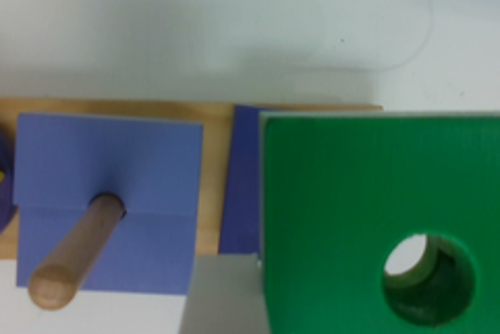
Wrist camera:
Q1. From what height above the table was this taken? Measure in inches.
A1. 14.4 in

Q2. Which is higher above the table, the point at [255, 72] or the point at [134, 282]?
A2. the point at [134, 282]

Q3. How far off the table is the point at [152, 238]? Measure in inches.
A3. 3.4 in

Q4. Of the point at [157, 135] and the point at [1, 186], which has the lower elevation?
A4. the point at [1, 186]

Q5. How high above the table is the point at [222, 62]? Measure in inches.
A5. 0.0 in

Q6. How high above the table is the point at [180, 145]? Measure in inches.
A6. 3.5 in

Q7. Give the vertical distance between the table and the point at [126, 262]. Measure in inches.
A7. 3.4 in

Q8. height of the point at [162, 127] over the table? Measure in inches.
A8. 3.5 in

